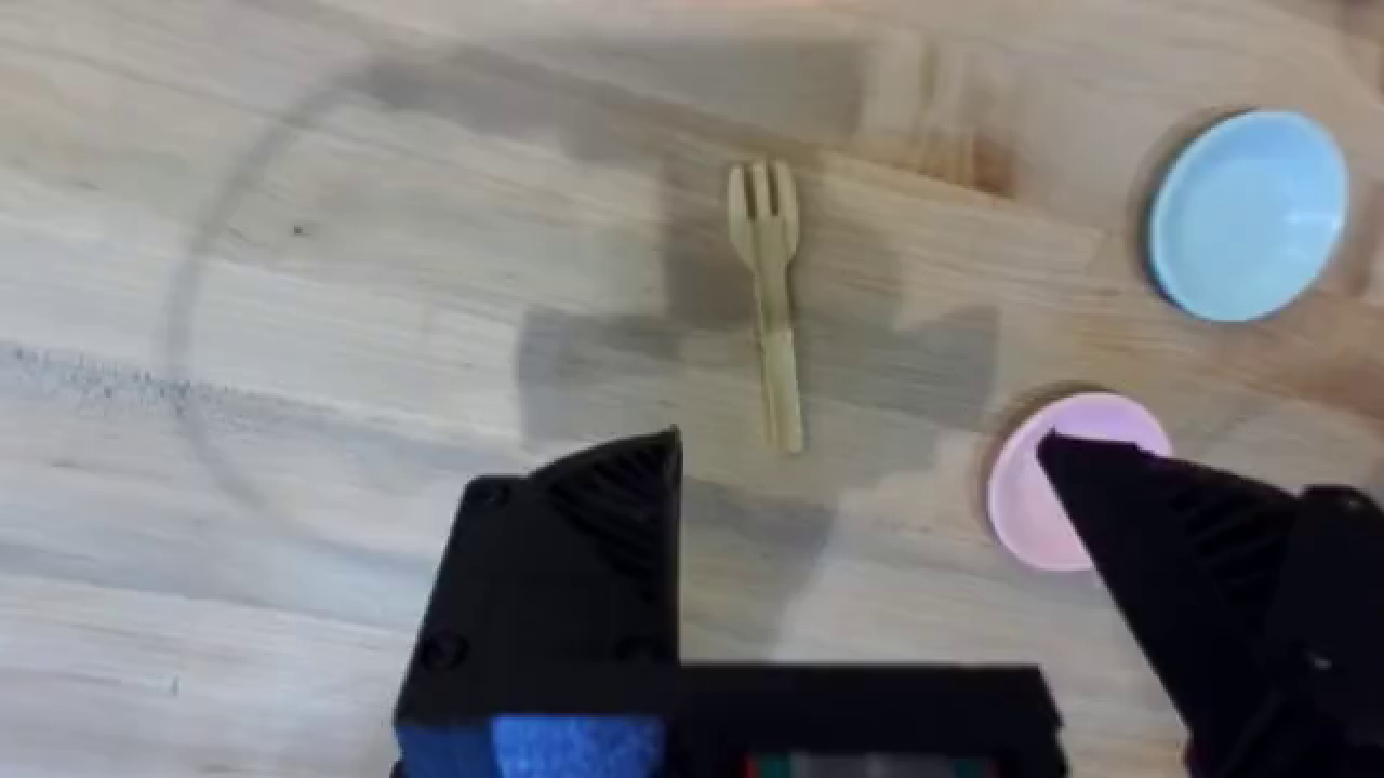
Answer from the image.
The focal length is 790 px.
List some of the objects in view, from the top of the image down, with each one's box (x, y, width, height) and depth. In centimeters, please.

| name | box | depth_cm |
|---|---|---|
| light blue bowl | [1148, 110, 201, 212] | 31.0 |
| wooden fork | [727, 160, 77, 294] | 29.3 |
| pink bowl | [986, 393, 186, 178] | 33.3 |

